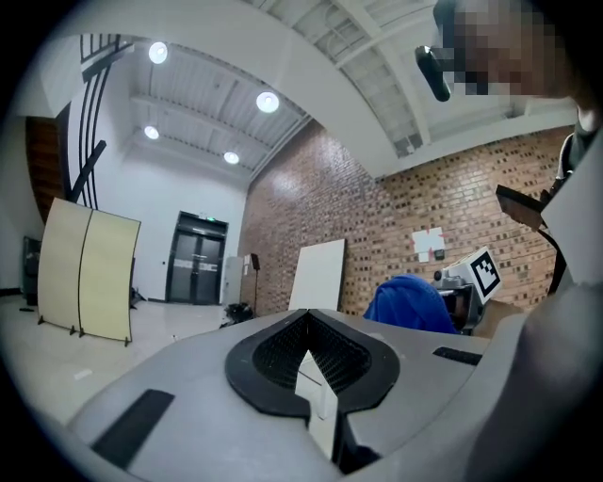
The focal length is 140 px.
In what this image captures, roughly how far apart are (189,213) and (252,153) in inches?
141.29

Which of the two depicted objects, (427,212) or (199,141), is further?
(199,141)

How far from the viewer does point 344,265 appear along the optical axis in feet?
6.162

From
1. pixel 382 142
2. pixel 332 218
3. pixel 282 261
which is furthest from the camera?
pixel 282 261

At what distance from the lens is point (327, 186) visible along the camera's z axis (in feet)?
8.269

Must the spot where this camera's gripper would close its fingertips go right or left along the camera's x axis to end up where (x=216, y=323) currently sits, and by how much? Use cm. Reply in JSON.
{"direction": "left", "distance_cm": 229.4}

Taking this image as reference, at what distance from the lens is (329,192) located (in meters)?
2.457

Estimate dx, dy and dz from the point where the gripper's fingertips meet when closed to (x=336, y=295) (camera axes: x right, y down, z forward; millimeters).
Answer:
(384, 634, 1600)

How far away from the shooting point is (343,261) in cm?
187.0

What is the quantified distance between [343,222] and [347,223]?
0.075 metres

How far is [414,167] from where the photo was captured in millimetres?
1425

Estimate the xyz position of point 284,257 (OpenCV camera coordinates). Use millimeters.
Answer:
(-467, 368, 3071)

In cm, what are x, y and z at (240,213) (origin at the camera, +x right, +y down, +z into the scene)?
(-293.1, -124.2, 608.0)

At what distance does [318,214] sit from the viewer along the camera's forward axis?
254.3 cm

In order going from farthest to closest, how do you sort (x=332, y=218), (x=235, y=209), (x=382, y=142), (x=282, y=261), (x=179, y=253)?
(x=235, y=209) > (x=179, y=253) > (x=282, y=261) > (x=332, y=218) > (x=382, y=142)

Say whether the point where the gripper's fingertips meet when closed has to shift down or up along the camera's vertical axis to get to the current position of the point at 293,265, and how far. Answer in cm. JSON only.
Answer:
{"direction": "down", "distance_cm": 43.1}

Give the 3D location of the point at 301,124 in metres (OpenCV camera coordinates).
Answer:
(-0.117, -3.761, 3.883)

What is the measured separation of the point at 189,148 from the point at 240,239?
15.503 ft

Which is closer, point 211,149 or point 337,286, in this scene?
point 337,286

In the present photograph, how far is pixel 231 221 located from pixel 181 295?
3.541 m

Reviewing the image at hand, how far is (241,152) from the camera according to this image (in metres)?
5.411

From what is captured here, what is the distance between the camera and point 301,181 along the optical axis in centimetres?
318.7

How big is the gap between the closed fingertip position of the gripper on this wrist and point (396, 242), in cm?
172.8

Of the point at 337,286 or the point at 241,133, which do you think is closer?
the point at 337,286

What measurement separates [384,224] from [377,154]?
0.845 meters

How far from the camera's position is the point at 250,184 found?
6.491m

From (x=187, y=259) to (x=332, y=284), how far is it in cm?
544.4
